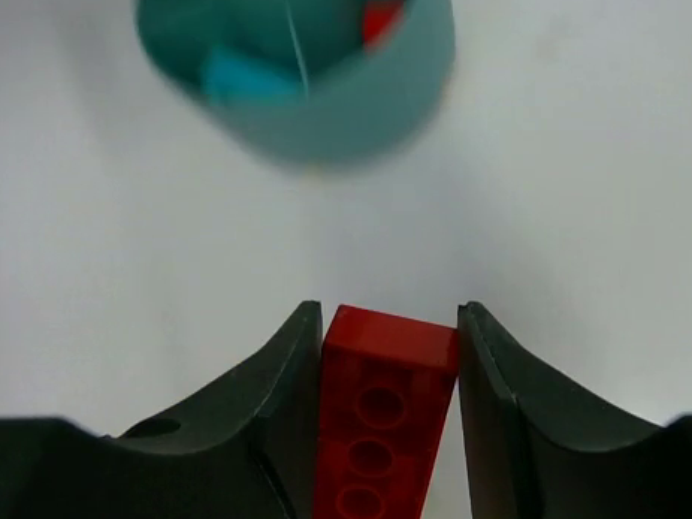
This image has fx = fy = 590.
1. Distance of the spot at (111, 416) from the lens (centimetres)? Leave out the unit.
34.8
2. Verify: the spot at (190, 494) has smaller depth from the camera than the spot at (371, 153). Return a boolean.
true
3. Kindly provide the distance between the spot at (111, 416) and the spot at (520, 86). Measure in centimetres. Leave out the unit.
29.7
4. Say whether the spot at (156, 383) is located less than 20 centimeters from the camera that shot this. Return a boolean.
false
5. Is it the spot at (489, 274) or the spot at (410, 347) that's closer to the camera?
spot at (410, 347)
